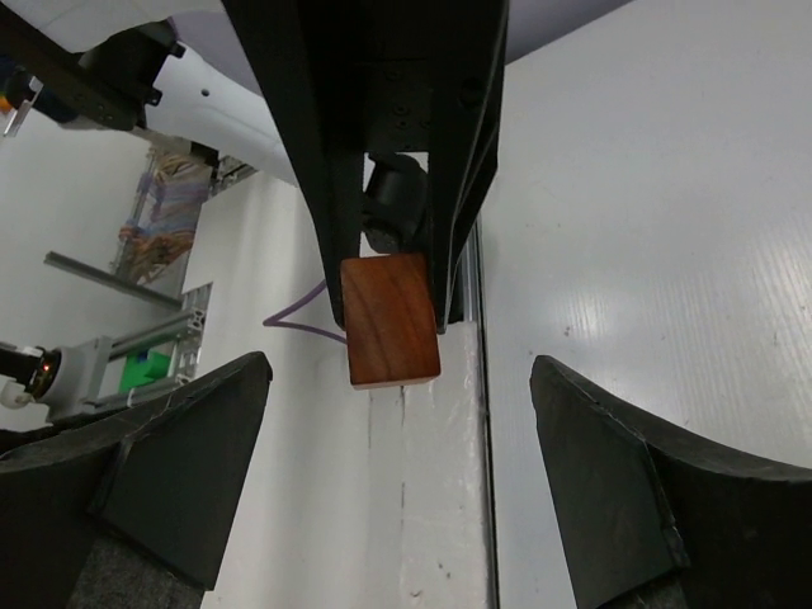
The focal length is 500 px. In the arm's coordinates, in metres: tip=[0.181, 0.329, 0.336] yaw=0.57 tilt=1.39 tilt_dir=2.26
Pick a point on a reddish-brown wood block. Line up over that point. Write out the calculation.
Reddish-brown wood block: pixel (390, 322)
Where the gripper would land: (422, 375)
Gap right in the picture: about -0.007 m
Gap up in the picture: about 0.017 m
Picture right, in the arm's axes = (cos(yaw), sin(yaw)) = (cos(0.57), sin(0.57)) = (0.842, 0.540)
Picture up, in the arm's axes = (-sin(yaw), cos(yaw)) = (-0.540, 0.842)
Move = gap right * picture right + gap up * picture up = -0.007 * (0.842, 0.540) + 0.017 * (-0.540, 0.842) = (-0.015, 0.011) m
Target = tip + move = (0.181, 0.329) + (-0.015, 0.011) = (0.166, 0.340) m
Distance to move = sqrt((-0.015)^2 + 0.011^2) = 0.019 m
Lined up before moving (within 0.02 m)? 0.019 < 0.02, so yes
